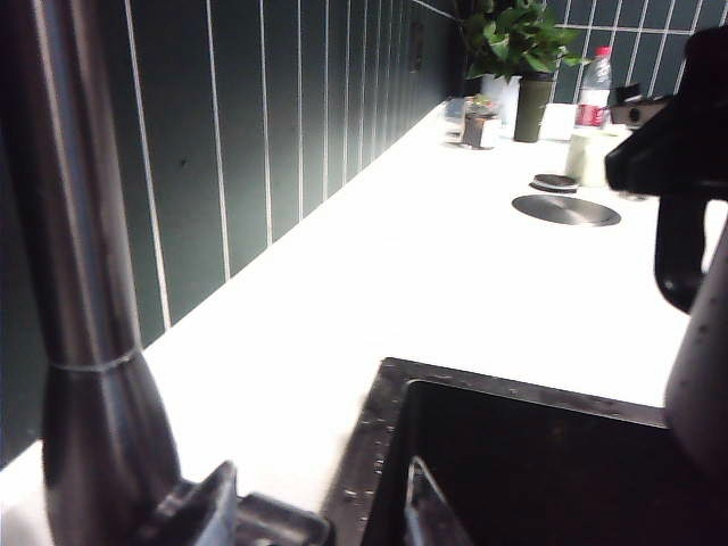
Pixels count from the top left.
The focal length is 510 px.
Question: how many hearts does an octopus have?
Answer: An octopus has three hearts.

Question: At what distance from the camera does the potted plant at (518,44) appear? Answer in a sentence.
Answer: That's 148.2 centimetres.

Question: What is the depth value of the mug at (696,377)? Tell me briefly.
Answer: Depth: 12.4 centimetres.

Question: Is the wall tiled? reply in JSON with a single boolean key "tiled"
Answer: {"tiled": true}

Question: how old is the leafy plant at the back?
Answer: Can't tell from a photo.

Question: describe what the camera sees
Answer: A white counter runs along a dark green tiled wall, with a dark metallic column and a black basin up close, and a leafy plant and a bottle at the far end.

